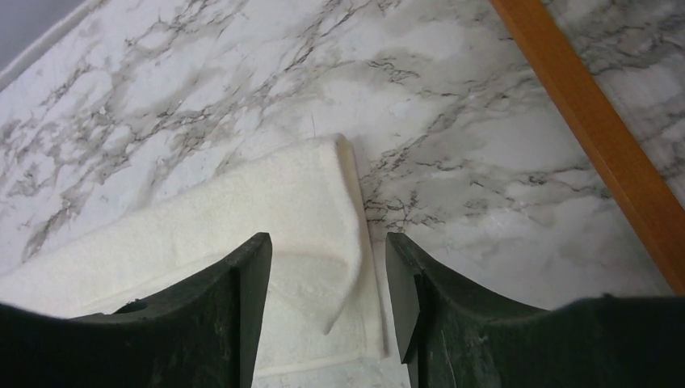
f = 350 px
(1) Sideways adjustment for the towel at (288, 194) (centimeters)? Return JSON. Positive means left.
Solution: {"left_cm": 3.5}
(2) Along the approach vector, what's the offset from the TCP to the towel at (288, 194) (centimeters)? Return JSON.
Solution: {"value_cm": 9.2}
